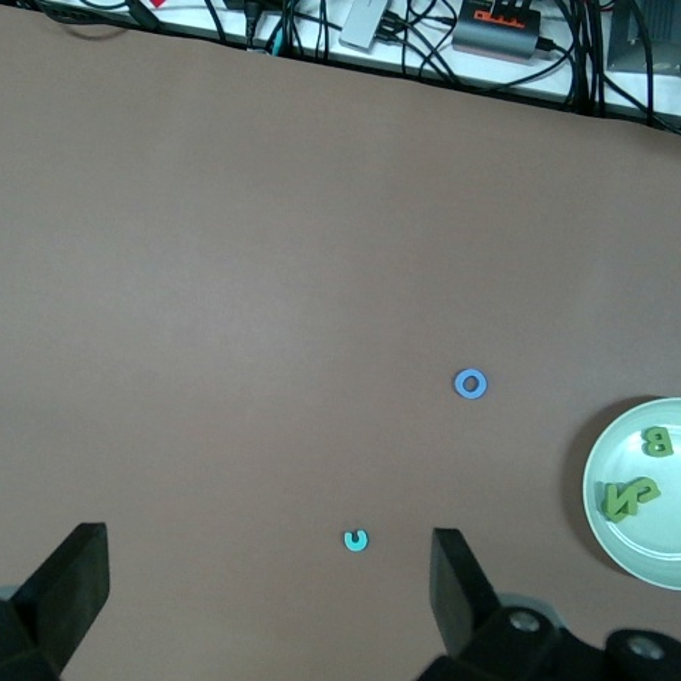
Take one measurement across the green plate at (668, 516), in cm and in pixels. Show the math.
True size ≈ 19.6 cm
Edges: (668, 399), (668, 588)
Apparent size = 588 - 399 = 189 px
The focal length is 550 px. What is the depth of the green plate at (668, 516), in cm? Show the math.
Distance from the camera = focal length · true size / apparent size = 550 · 19.6 / 189 = 57.0 cm
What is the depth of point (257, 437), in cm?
63.7
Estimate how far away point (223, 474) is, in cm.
63.7
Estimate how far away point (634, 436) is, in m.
0.596
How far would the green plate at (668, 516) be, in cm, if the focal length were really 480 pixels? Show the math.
Distance from the camera = focal length · true size / apparent size = 480 · 19.6 / 189 = 49.8 cm
